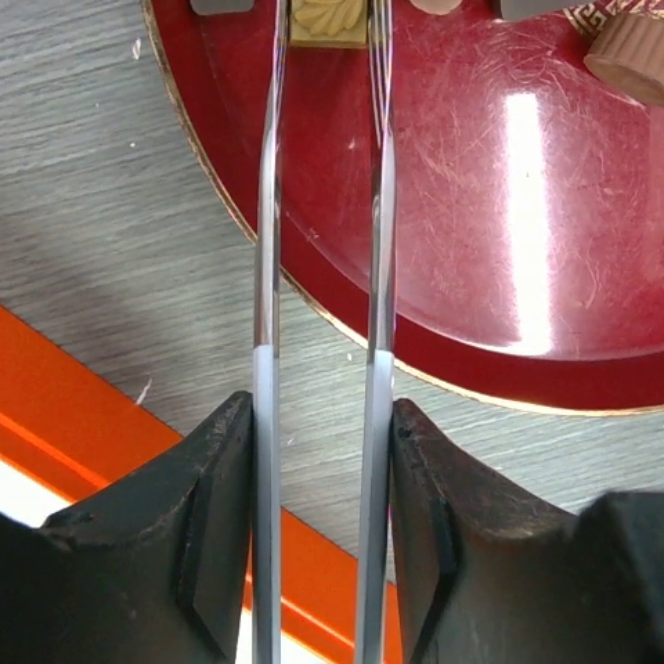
On which side, left or right, of the fingers is the red plate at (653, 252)? Tell me briefly. -> Right, no doubt.
Where along the depth axis is the red plate, counting from the camera? Tell me briefly. -> The depth is 21.3 cm.
